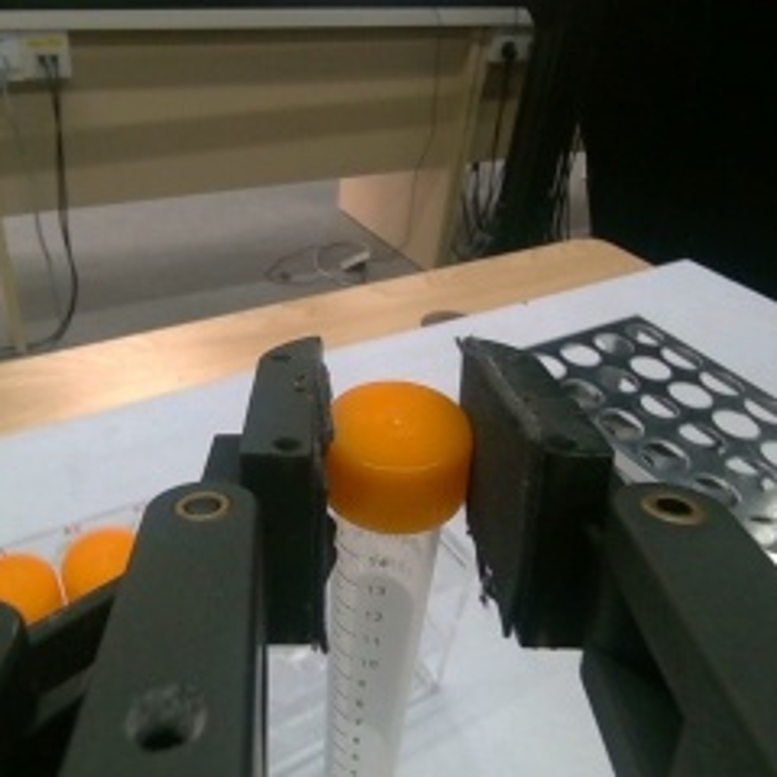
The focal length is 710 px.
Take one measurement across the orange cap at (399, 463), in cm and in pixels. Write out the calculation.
Real span ≈ 2.2 cm
Opposite edges: (399, 383), (399, 532)
Span in pixels = 532 − 383 = 149 px
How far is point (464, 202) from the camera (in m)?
1.87
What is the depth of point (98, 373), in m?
0.46
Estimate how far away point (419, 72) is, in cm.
165.6
